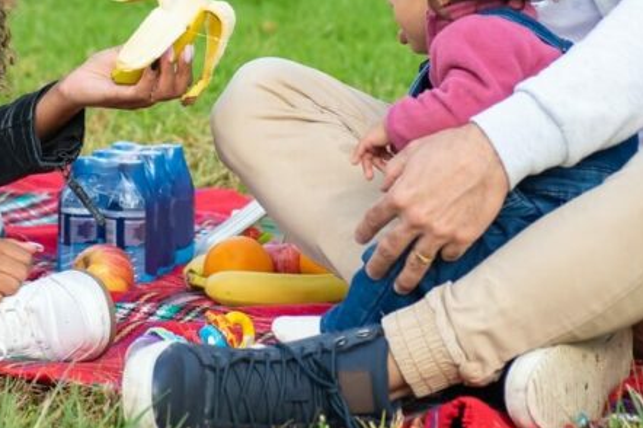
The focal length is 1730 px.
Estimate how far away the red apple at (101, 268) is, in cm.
400.8
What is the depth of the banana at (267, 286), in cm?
395.5
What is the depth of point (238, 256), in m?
4.098
